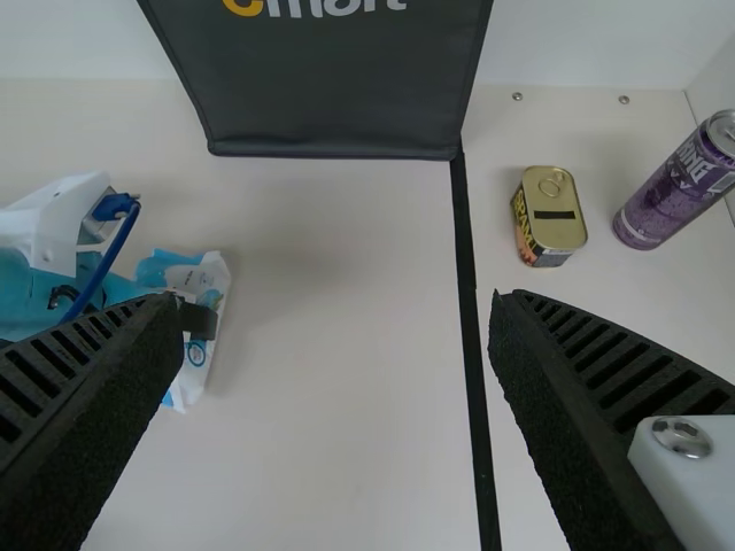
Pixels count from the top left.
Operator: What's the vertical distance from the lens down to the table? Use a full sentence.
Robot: The camera is 430 mm above the table.
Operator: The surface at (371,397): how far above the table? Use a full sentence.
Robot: The surface at (371,397) is 0 mm above the table.
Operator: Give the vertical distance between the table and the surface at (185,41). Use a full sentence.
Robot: Measured up from the table, the surface at (185,41) is at 150 mm.
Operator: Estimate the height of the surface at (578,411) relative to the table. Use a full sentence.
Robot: The surface at (578,411) is 355 mm above the table.
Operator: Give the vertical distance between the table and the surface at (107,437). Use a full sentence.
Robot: Measured up from the table, the surface at (107,437) is at 346 mm.
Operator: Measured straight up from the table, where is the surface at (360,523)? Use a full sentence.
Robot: The surface at (360,523) is 0 mm above the table.
